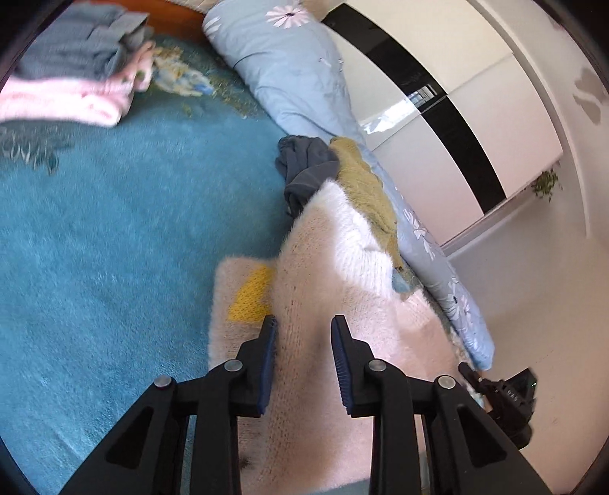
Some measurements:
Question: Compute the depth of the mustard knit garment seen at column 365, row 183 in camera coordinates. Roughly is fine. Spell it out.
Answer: Thirty centimetres.

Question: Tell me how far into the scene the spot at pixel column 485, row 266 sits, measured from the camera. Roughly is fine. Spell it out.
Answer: Two hundred sixty-eight centimetres.

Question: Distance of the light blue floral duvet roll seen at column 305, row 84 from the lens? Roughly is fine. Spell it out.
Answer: Fifty-one centimetres.

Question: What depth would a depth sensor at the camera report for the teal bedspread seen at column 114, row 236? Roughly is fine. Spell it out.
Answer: Twelve centimetres.

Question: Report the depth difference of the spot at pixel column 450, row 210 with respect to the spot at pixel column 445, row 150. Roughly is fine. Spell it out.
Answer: Twenty-four centimetres.

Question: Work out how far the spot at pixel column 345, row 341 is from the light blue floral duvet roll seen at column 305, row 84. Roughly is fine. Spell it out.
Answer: Sixty-seven centimetres.

